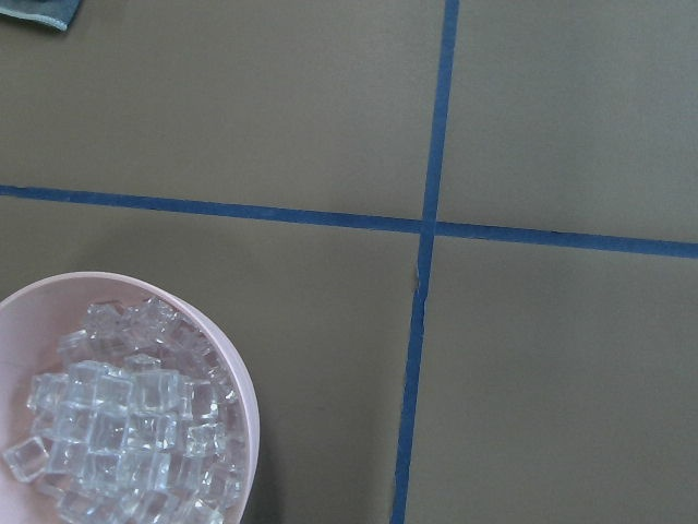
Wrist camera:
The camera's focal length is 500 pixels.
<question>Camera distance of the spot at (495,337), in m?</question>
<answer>0.355 m or so.</answer>
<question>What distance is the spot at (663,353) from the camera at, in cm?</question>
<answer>It's about 33.9 cm away.</answer>
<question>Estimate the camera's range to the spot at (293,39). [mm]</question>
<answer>I'd estimate 394 mm.</answer>
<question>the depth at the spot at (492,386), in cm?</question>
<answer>I'd say 35.3 cm.</answer>
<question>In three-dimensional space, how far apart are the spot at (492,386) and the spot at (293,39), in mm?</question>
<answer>About 300 mm, straight-line.</answer>
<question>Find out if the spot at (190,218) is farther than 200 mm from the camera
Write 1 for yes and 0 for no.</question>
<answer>1</answer>
